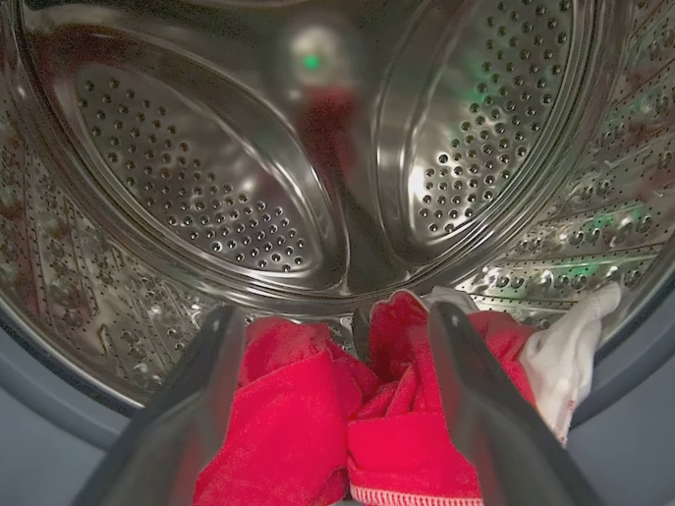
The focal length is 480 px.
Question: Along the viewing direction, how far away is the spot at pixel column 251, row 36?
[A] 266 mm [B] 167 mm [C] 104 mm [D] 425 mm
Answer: [D]

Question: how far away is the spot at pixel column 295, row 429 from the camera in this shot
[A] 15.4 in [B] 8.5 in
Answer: [B]

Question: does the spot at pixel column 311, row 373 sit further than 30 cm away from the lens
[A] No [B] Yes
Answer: [A]

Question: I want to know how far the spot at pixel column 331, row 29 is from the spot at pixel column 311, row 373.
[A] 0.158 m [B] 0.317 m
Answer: [B]

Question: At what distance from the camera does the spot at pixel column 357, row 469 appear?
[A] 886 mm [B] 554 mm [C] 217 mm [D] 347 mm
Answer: [C]

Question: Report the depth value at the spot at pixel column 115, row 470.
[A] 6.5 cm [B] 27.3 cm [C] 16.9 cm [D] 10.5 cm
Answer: [A]

